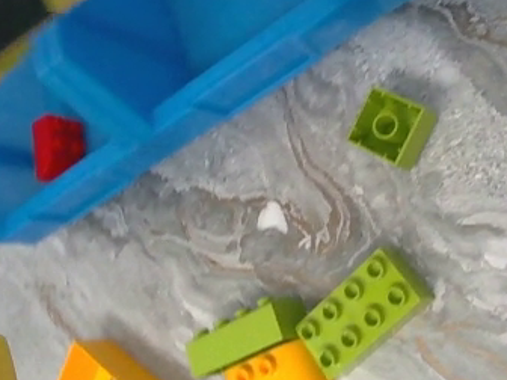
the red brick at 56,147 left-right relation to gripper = left
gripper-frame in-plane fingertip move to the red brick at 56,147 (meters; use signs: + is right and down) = -0.148, 0.119
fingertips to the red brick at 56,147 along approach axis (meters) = 0.316
